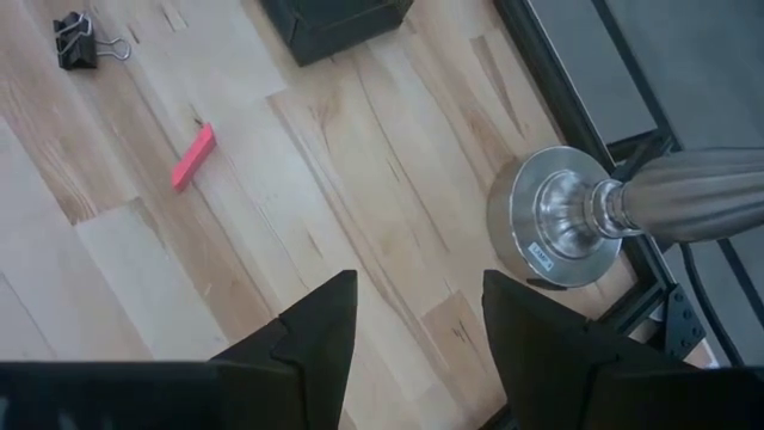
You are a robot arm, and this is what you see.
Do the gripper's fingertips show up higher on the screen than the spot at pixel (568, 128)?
no
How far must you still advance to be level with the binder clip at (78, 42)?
~0.182 meters
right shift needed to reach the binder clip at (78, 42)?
no
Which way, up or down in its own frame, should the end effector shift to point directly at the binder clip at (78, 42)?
up
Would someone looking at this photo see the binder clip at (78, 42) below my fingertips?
no
